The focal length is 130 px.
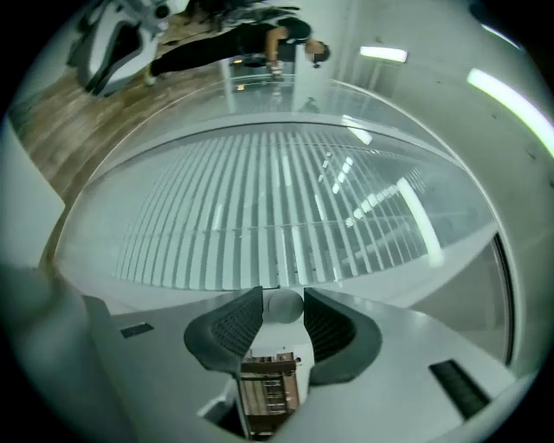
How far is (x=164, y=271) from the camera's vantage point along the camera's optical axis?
0.450 ft

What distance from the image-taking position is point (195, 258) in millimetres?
149

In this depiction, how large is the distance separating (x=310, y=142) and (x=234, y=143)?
0.603 ft

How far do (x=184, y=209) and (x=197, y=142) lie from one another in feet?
0.779

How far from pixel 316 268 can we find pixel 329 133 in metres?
0.339

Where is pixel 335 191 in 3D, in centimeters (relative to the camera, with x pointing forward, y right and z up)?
(20.1, 9.2, 5.1)

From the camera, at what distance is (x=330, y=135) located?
11.41 inches

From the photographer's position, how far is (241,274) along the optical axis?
136 mm

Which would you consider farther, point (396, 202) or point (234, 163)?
point (234, 163)

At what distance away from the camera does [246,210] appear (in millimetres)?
188

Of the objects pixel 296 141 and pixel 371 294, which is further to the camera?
pixel 296 141

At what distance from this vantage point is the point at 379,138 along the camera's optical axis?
11.87 inches

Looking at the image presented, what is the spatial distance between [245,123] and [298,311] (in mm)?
426

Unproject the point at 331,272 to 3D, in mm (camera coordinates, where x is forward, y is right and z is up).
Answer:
(133, 58, -56)

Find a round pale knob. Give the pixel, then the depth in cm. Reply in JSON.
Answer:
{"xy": [283, 305], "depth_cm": 10.4}

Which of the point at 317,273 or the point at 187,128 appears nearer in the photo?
the point at 317,273

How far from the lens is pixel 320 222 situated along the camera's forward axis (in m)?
0.172

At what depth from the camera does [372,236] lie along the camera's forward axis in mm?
157
